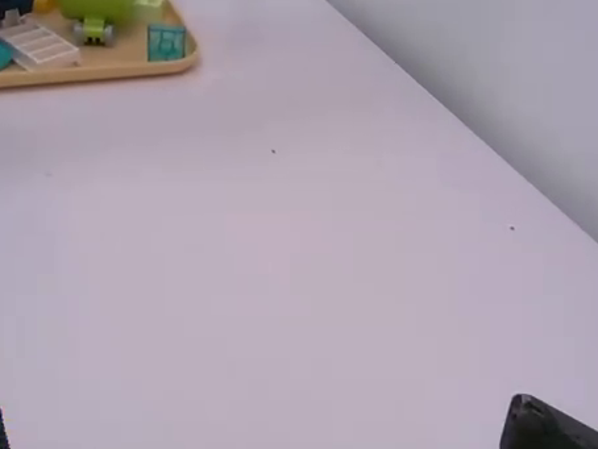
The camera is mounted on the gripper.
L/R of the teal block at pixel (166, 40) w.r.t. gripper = Left
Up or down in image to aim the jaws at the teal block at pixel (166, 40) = Up
